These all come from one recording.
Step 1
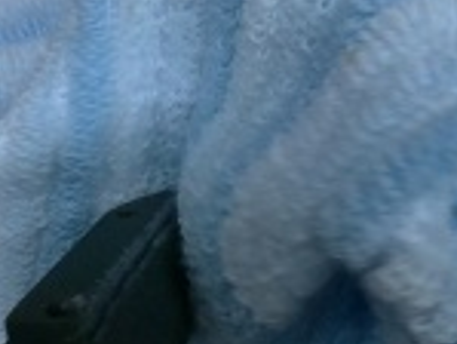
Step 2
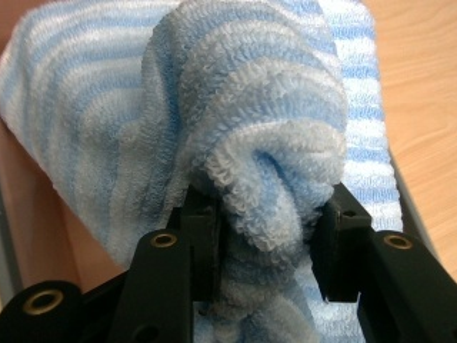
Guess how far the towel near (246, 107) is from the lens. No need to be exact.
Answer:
3 in
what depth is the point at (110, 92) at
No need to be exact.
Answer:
4 in
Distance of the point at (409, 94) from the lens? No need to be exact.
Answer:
13 in
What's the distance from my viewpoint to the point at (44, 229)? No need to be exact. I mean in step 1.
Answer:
4 in
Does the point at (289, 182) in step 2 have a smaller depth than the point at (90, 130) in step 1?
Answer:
Yes
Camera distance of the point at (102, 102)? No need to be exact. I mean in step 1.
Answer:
4 in
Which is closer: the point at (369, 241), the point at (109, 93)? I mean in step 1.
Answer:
The point at (369, 241)
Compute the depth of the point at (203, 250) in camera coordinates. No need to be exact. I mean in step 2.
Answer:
3 in
